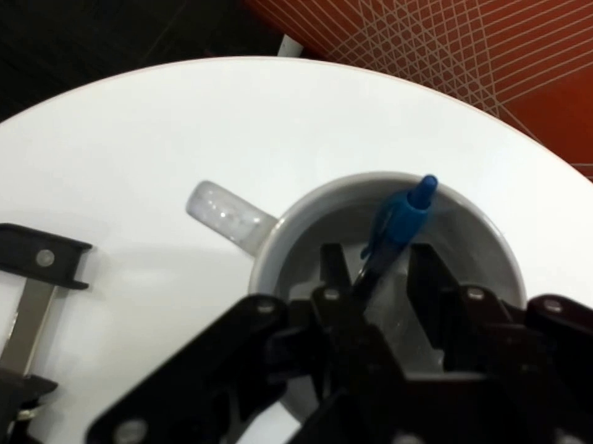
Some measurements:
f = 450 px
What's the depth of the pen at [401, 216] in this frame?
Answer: 14.3 cm.
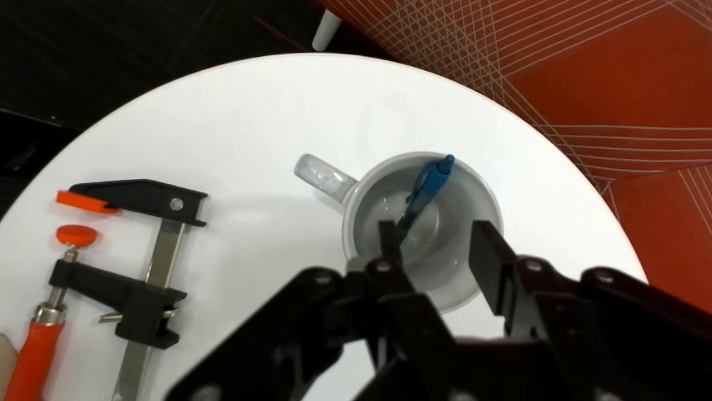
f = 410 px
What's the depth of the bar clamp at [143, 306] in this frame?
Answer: 30.4 cm.
